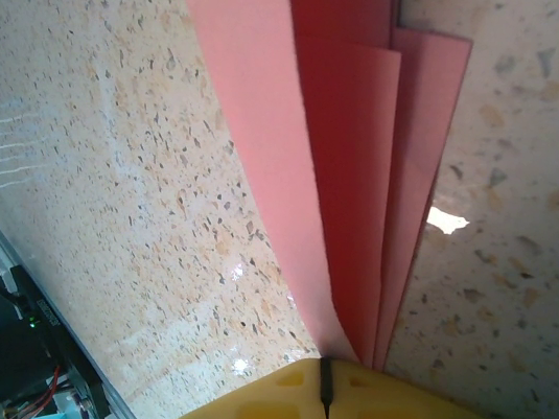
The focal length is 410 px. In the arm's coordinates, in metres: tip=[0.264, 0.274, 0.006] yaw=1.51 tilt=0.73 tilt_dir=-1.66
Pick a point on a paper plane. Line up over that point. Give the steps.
Paper plane: pixel (343, 132)
Going straight down, the gripper lands at: (336, 375)
Gap right in the image ≈ 0.005 m
Gap up in the image ≈ 0.057 m
Image right, in the arm's axes = (cos(yaw), sin(yaw)) = (cos(1.51), sin(1.51)) = (0.061, 0.998)
Image up, in the arm's axes = (-sin(yaw), cos(yaw)) = (-0.998, 0.061)
Move = gap right · image right + gap up · image up = 0.005 · (0.061, 0.998) + 0.057 · (-0.998, 0.061) = (-0.057, 0.008) m
Goal = tip + move = (0.264, 0.274) + (-0.057, 0.008) = (0.207, 0.282) m
Length of the move = √((-0.057)² + 0.008²) = 0.058 m
Lined up already (within 0.02 m)? 0.058 ≥ 0.02, so no
